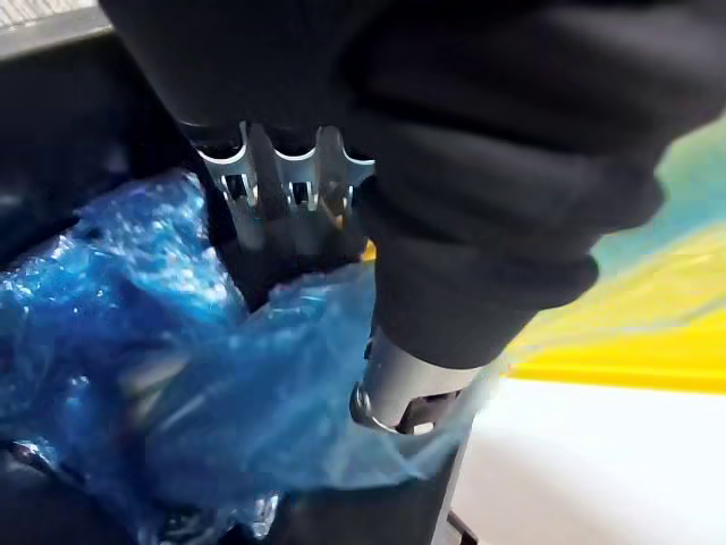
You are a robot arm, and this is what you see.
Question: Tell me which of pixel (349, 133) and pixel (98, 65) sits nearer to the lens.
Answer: Pixel (349, 133)

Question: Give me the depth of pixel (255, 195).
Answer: 141 millimetres

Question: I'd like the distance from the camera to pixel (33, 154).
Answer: 184 millimetres

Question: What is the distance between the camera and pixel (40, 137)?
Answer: 177 millimetres

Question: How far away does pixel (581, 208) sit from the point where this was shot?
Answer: 60 millimetres

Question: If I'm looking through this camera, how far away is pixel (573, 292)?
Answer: 78 millimetres

